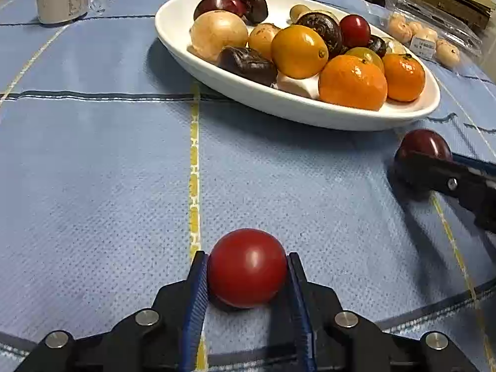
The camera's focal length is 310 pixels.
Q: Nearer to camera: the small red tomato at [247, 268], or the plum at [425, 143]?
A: small red tomato
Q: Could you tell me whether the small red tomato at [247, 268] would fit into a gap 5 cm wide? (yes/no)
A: yes
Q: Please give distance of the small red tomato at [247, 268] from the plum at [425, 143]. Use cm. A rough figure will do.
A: 13
